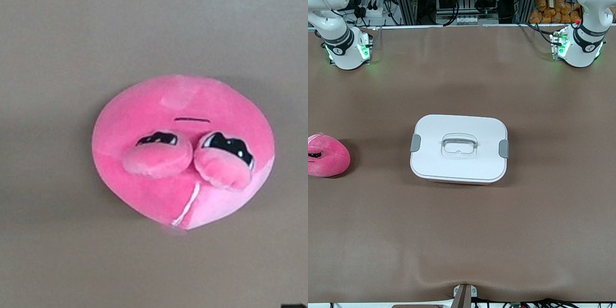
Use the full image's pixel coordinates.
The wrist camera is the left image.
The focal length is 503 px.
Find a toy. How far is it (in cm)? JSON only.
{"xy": [183, 150], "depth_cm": 42.6}
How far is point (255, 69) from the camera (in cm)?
58.6
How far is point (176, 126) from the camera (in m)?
0.478
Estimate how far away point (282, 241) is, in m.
0.622
